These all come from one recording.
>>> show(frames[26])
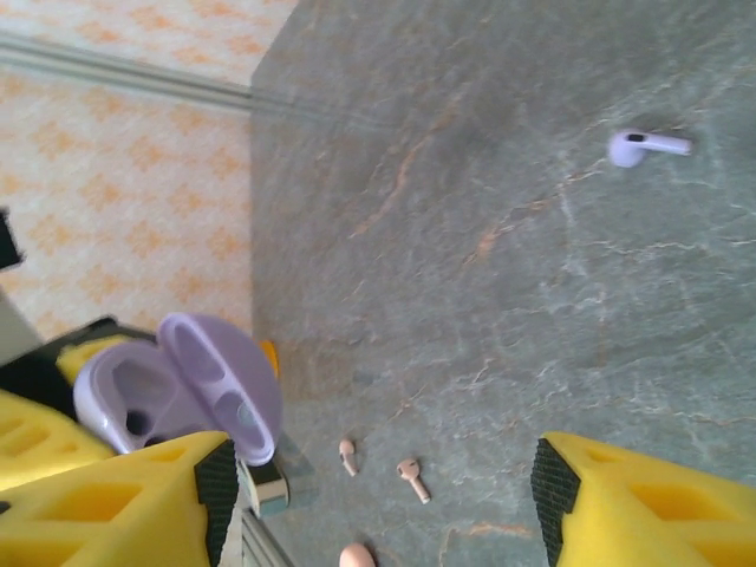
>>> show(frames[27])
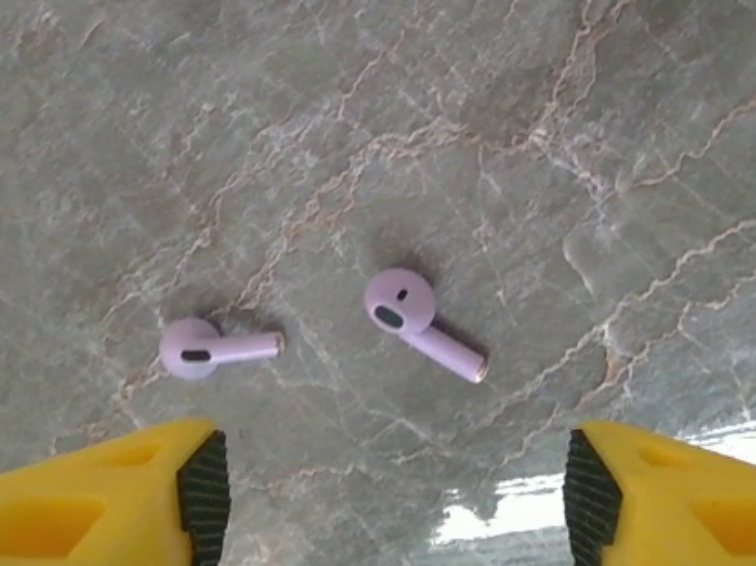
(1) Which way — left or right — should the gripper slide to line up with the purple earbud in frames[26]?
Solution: Right
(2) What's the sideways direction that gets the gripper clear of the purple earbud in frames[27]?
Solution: Right
